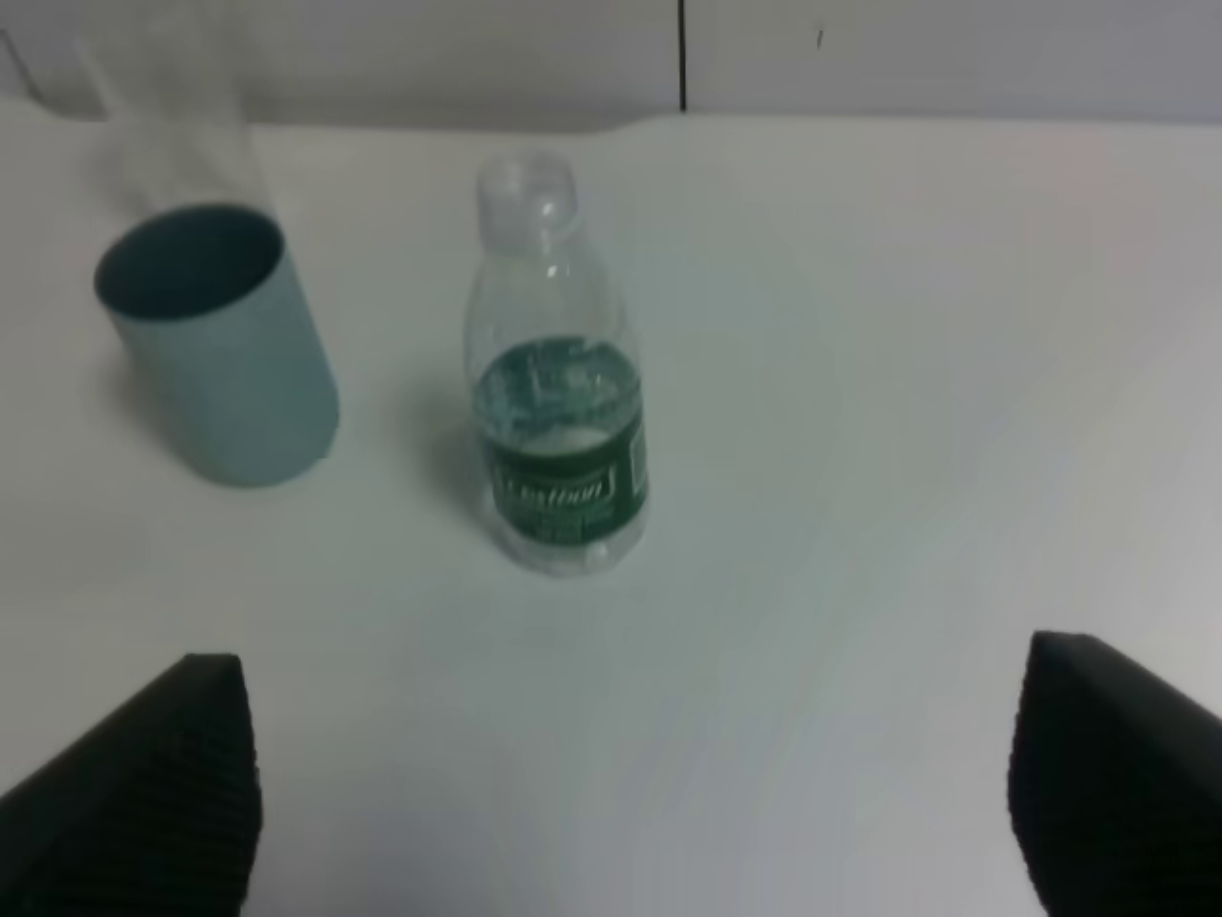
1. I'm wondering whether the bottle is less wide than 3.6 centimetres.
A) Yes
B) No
B)
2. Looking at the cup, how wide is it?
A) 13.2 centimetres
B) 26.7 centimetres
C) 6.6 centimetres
C)
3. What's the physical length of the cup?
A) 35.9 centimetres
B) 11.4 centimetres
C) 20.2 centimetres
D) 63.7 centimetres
B)
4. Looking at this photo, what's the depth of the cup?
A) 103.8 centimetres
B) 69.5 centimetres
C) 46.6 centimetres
C)
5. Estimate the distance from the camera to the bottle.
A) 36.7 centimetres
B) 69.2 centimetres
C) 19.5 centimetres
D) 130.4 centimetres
A)
